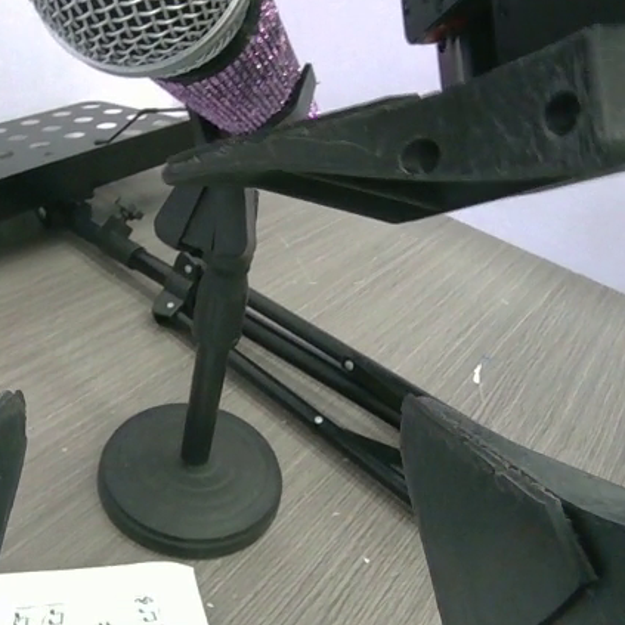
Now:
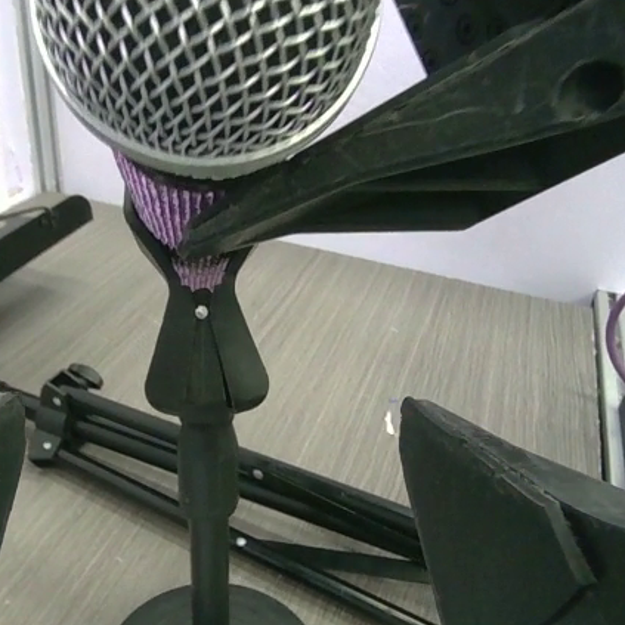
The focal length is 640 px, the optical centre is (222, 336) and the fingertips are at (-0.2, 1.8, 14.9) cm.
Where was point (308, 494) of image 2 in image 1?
[387, 391]
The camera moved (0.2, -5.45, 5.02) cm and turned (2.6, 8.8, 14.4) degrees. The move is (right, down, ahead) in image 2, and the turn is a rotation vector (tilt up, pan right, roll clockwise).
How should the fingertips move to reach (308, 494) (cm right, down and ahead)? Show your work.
Same point in image 1: (387, 391)
Lens distortion: small
With the camera's turn undone = (387, 391) rotated by (-2.6, -8.8, -14.4) degrees = (299, 388)
Disparity in y = 388 - 494 = -106 px
Pixels from centre = 388 - 336 = 52 px
Depth = (focal length * move down - pixels from centre * move ahead) / disparity = (640 * (-5.45) - 52 * 5.02) / (-106) = (-3488 - 261.04) / (-106) = -3749.04 / (-106) = 35.4 cm
Right of the camera = (x - centre x) * depth / focal length = (308 - 222) * 35.4 / 640 = 4.8 cm
Down from the camera = (y - centre y) * depth / focal length = (494 - 336) * 35.4 / 640 = 8.7 cm
From the fingertips = (right, down, depth) - fingertips = (4.8, 8.7, 35.4) - (-0.2, 1.8, 14.9) = (5.0, 6.9, 20.5) cm
If I closed now, would that point be between the fingertips? no
